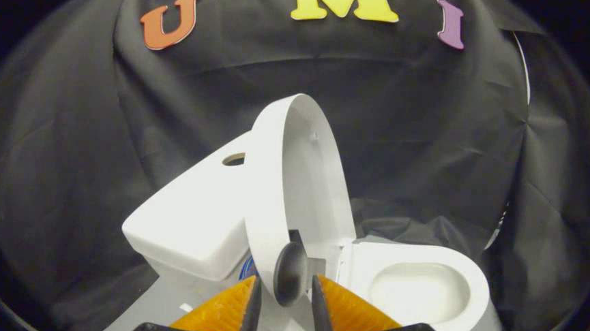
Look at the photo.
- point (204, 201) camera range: 19.5 cm
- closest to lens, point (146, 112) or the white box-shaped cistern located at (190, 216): The white box-shaped cistern located at (190, 216)
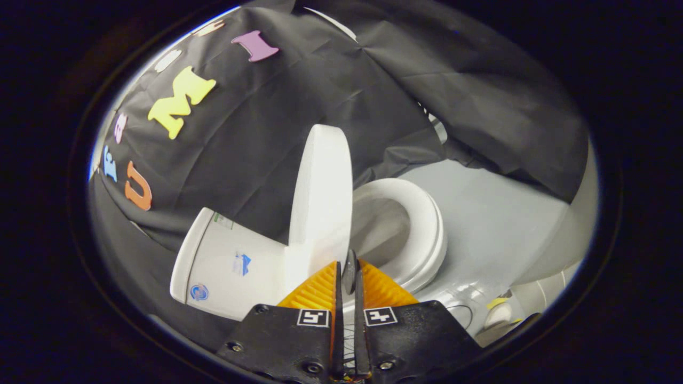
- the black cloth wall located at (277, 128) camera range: 78.7 cm
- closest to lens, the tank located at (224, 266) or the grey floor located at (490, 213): The tank
